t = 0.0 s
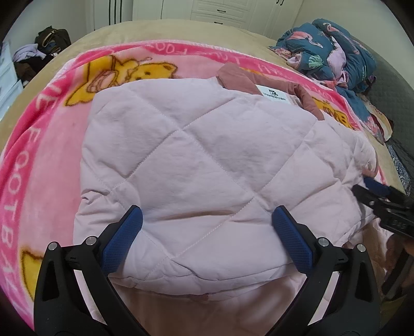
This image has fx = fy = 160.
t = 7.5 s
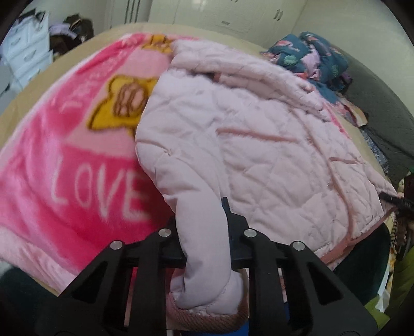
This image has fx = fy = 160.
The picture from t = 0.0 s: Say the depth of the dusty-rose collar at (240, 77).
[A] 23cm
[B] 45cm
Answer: [A]
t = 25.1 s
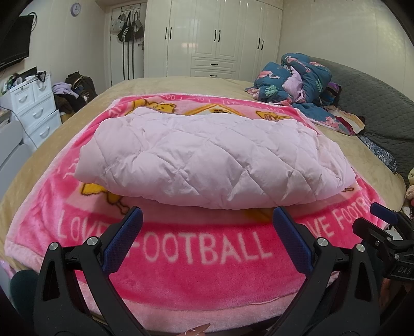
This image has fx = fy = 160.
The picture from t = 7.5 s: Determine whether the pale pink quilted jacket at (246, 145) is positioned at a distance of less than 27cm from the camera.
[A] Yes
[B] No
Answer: [A]
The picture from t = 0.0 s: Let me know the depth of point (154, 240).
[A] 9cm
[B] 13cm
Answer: [A]
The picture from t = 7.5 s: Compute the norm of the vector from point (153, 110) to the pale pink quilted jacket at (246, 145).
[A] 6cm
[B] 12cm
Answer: [B]
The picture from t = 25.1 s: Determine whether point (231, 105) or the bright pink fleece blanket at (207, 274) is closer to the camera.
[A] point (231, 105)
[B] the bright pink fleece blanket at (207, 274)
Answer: [B]
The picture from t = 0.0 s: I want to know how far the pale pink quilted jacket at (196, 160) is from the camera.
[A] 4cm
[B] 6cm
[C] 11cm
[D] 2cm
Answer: [C]
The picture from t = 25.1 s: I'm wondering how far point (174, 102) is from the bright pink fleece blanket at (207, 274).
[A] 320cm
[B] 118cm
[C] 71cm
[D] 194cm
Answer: [C]
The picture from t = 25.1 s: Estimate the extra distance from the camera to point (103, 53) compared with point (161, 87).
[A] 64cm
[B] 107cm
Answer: [B]
